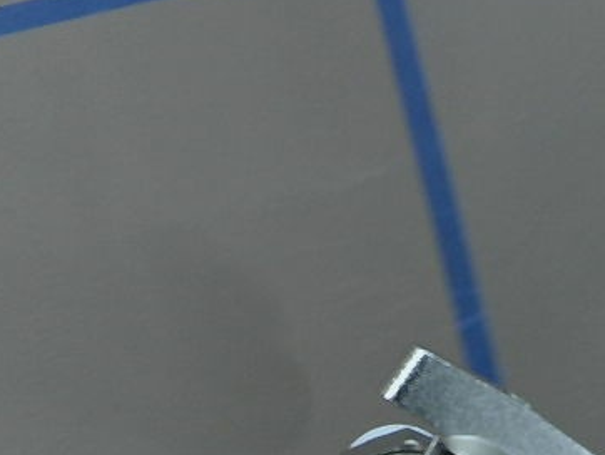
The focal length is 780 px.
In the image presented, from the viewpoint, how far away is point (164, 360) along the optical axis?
26.2 centimetres

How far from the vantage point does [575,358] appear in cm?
26.0

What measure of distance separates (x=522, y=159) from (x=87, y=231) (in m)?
0.149

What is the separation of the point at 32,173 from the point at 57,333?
54 mm

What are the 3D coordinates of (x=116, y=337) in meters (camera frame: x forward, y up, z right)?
(0.263, -0.035, -0.061)

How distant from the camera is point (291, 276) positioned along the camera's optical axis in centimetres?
26.3

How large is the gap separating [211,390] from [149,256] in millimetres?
48

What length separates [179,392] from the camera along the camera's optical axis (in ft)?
0.860

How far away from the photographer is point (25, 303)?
0.866 ft

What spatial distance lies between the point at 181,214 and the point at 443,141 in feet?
0.303

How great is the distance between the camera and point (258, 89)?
265mm

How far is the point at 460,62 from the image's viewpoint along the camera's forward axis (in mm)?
264

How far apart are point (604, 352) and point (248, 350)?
120 mm

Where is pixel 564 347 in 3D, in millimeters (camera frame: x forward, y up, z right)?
(260, -40, 88)

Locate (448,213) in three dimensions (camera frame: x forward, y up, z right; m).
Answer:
(0.262, 0.005, 0.050)

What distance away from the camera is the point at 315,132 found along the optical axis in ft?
0.866

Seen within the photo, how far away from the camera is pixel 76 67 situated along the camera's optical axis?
26.6 centimetres
